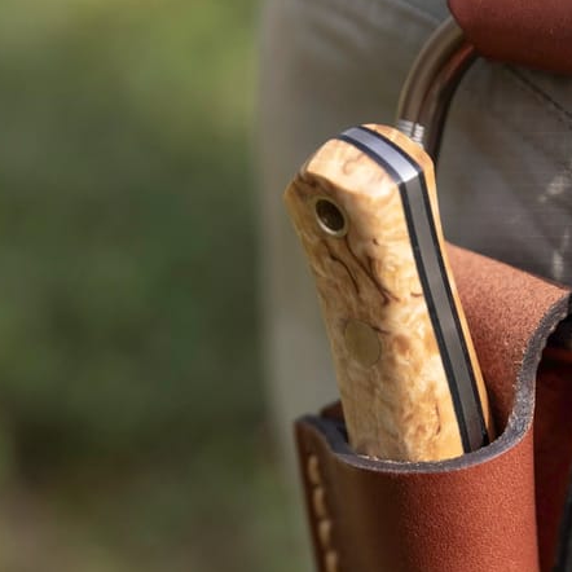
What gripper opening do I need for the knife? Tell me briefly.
2.2 cm
